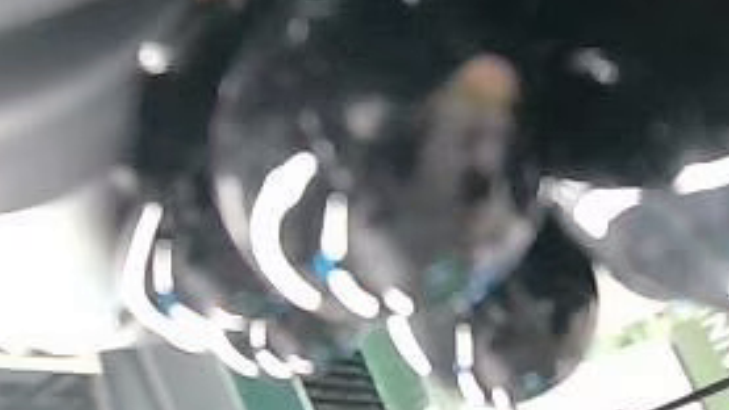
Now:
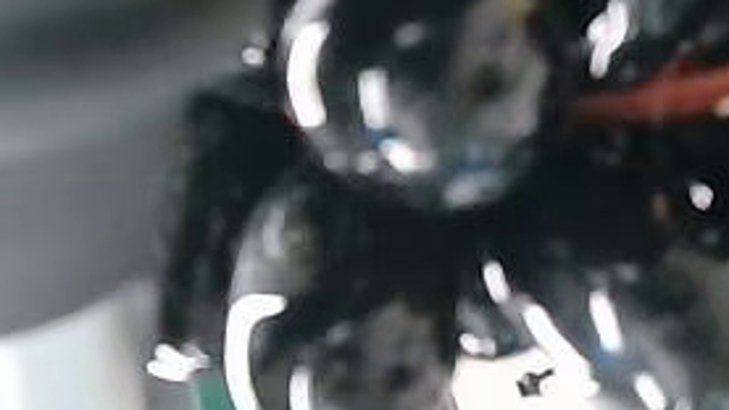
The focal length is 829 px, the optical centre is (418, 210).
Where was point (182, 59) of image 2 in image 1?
moved
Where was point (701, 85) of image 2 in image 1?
moved
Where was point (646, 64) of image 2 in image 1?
moved
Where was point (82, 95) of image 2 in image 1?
moved
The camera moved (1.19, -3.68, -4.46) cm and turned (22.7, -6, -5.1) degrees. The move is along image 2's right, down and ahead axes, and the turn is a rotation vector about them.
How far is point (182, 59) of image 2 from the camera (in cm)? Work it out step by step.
In image 1: it moved, so can't triangulate
Depth by eye ≈ 9.3 cm
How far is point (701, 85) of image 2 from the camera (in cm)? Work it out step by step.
In image 1: it moved, so can't triangulate
Depth by eye ≈ 9.1 cm
